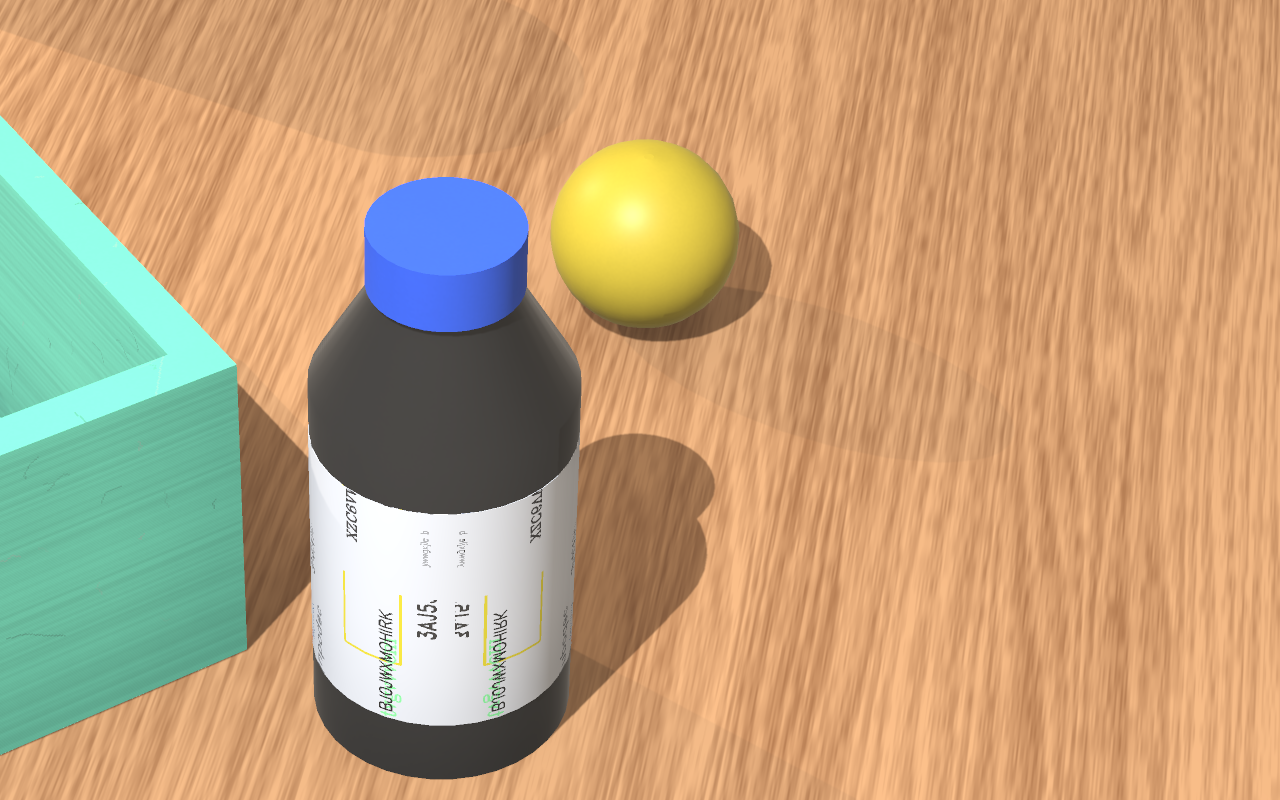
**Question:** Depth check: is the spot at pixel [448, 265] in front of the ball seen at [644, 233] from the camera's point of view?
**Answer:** yes

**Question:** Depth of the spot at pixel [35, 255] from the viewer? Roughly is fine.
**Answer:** approximately 29 in

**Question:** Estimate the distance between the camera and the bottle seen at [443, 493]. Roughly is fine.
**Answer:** approximately 26 in

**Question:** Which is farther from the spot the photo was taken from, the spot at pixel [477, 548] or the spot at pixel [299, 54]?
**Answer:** the spot at pixel [299, 54]

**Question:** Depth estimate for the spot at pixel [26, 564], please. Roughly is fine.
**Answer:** approximately 27 in

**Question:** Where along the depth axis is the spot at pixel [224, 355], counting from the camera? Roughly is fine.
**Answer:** approximately 27 in

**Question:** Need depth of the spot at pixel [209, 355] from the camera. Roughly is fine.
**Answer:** approximately 27 in

